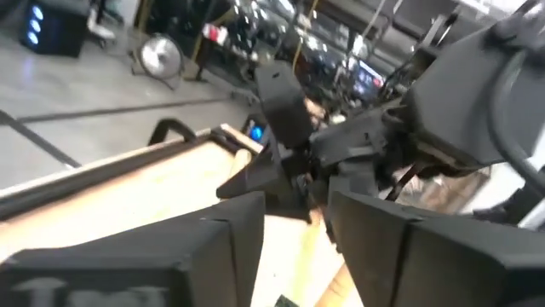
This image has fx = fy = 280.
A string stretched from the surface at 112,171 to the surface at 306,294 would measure 15.2in.
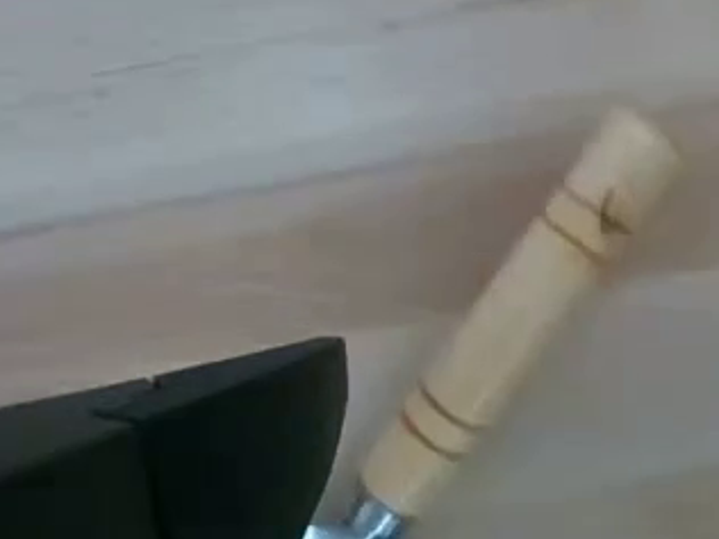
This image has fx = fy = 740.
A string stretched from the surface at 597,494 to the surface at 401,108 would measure 3.9in.
